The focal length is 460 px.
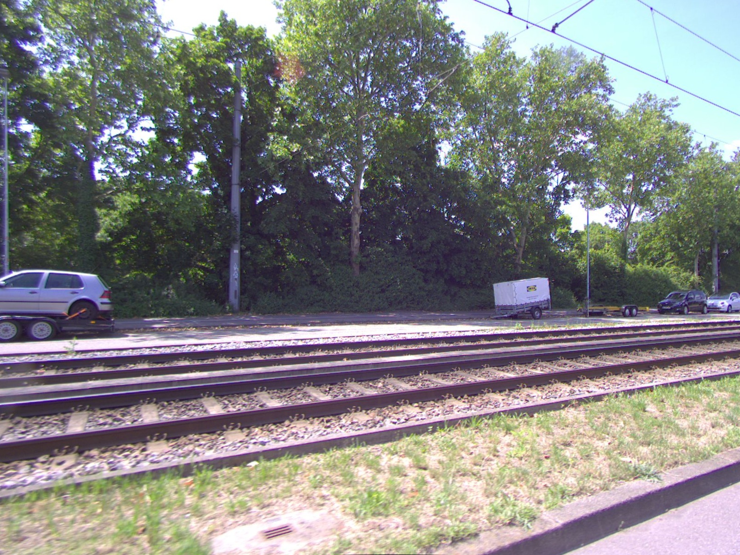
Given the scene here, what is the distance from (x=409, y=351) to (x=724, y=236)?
1838 inches

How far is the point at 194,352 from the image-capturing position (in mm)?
8871

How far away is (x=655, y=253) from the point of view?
156ft

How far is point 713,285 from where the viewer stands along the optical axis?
146ft

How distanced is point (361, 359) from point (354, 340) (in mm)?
2707

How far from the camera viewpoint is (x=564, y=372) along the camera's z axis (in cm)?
703

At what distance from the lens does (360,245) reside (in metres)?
26.9

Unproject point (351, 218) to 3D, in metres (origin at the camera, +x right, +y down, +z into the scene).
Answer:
(-0.95, -3.09, 24.76)

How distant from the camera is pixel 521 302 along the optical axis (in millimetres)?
22518

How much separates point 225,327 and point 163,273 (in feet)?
31.1

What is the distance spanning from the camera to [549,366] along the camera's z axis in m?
8.00

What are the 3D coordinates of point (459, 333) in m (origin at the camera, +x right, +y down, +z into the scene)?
(2.37, 1.41, 11.88)

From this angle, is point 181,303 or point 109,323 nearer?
point 109,323

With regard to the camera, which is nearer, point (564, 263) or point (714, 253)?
point (564, 263)

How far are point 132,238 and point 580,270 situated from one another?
99.8 feet

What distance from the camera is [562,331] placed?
1354 centimetres

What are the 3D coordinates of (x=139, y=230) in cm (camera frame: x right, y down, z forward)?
(-1076, -211, 2201)

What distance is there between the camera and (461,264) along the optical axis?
2742cm

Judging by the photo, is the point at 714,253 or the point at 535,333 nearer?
the point at 535,333

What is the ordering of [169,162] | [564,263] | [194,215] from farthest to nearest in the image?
1. [564,263]
2. [194,215]
3. [169,162]

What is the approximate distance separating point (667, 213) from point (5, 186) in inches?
1978

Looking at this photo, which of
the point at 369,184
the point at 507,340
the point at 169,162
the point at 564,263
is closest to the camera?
the point at 507,340

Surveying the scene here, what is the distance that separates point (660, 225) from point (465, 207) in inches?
1214
